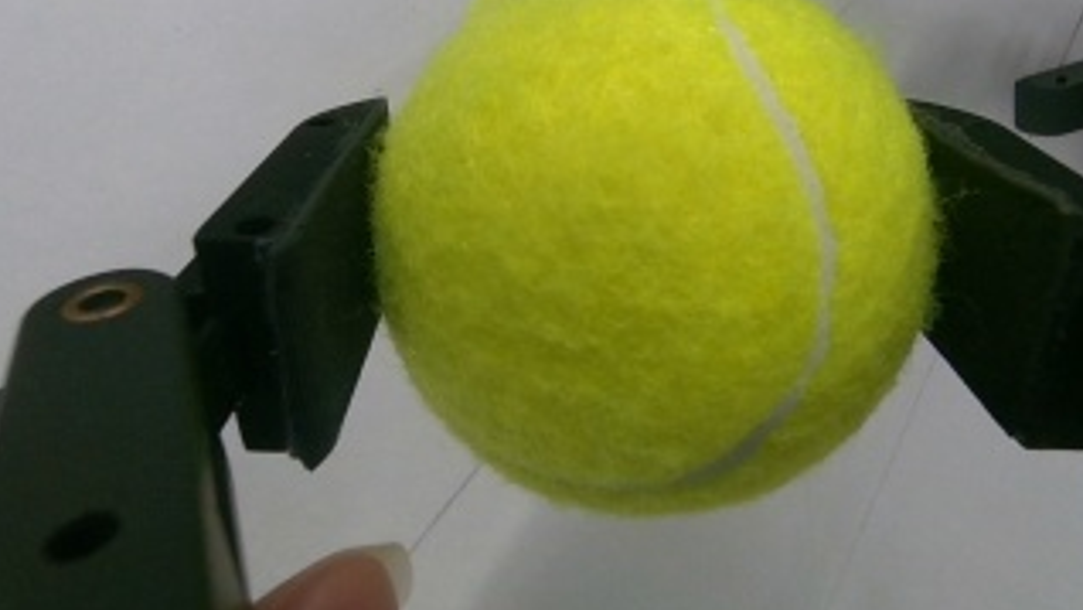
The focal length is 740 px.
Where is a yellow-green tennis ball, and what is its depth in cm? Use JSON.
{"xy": [655, 206], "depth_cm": 7.3}
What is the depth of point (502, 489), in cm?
19.0
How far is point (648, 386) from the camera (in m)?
0.076
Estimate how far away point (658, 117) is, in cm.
7.4
